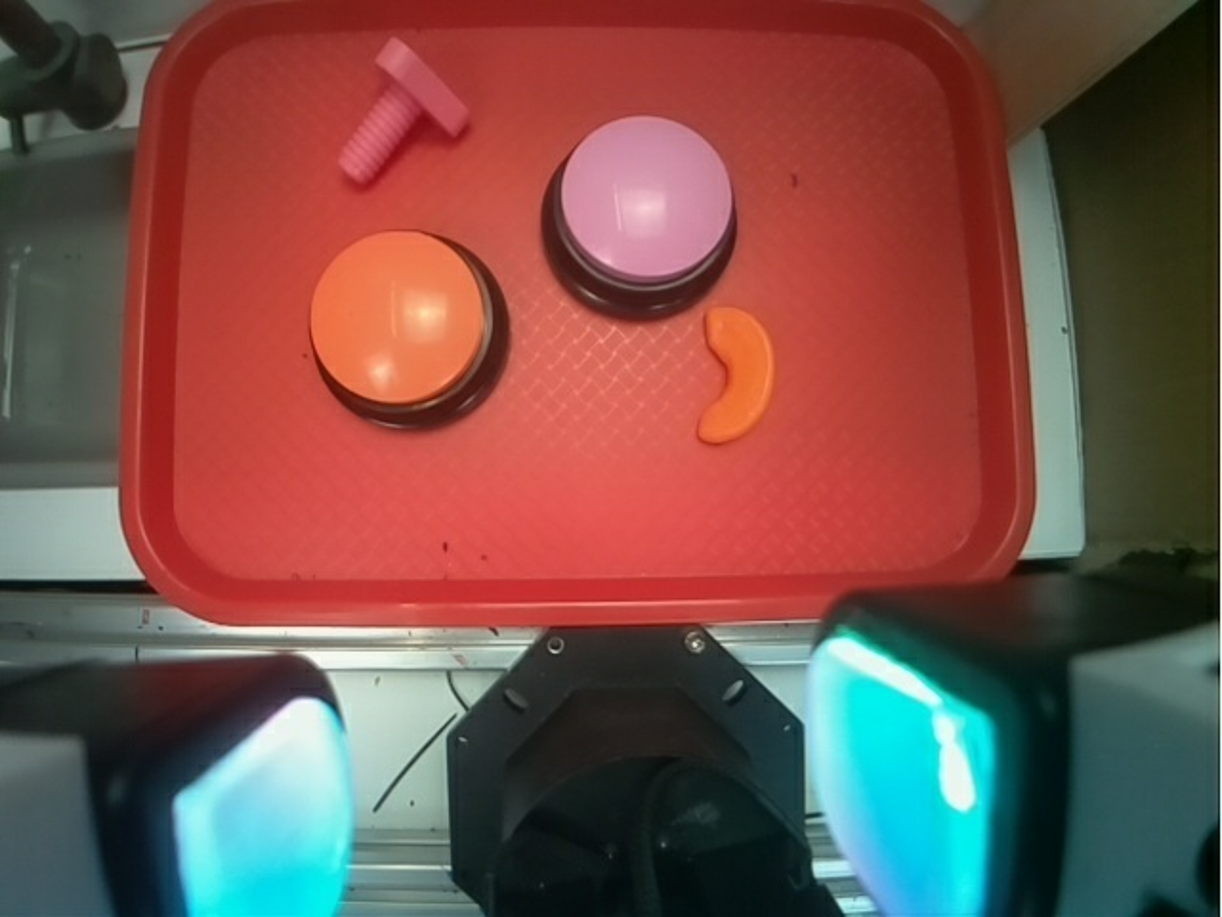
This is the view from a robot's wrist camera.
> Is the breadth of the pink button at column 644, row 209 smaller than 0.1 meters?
Yes
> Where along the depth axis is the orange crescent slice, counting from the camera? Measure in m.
0.280 meters
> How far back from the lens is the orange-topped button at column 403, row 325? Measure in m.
0.252 meters
